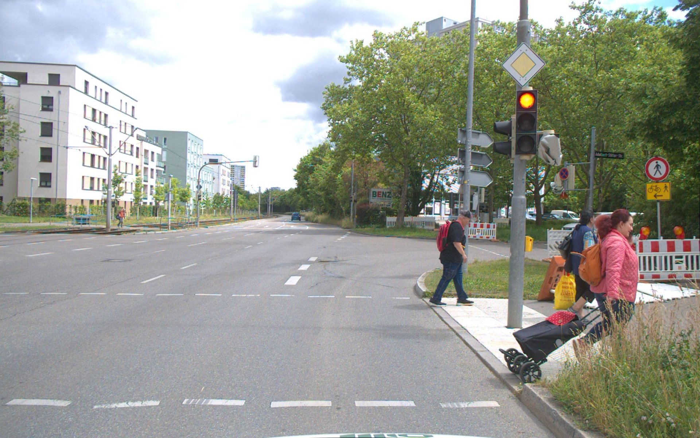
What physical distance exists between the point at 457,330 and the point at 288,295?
4.04 meters

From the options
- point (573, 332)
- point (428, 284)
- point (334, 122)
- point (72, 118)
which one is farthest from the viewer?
point (72, 118)

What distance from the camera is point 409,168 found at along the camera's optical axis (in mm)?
55165

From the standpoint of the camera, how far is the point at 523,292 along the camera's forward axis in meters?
11.2

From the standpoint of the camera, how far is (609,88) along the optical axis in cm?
3096

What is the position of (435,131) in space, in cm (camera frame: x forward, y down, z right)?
(3932, -536, 530)

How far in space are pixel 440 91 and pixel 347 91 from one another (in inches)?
280

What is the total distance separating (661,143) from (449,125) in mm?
26423

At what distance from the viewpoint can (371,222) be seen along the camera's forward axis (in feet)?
178

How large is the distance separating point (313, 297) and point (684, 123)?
1126 centimetres

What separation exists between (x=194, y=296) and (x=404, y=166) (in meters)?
37.0

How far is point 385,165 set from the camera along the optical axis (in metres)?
49.5

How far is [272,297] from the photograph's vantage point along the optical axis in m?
10.7

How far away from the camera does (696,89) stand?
16641 mm

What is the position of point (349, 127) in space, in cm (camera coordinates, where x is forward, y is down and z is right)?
(4078, -582, -46)

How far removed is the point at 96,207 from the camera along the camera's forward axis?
71.5m

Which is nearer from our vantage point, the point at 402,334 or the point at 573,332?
the point at 573,332

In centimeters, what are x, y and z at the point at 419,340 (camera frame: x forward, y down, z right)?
(732, 148, 79)

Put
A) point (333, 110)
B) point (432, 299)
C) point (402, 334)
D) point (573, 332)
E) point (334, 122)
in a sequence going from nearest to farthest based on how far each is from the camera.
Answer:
point (573, 332)
point (402, 334)
point (432, 299)
point (333, 110)
point (334, 122)

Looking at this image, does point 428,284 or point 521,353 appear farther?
point 428,284

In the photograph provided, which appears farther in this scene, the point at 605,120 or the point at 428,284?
the point at 605,120

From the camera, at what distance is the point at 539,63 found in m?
7.78

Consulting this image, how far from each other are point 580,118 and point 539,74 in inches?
1230
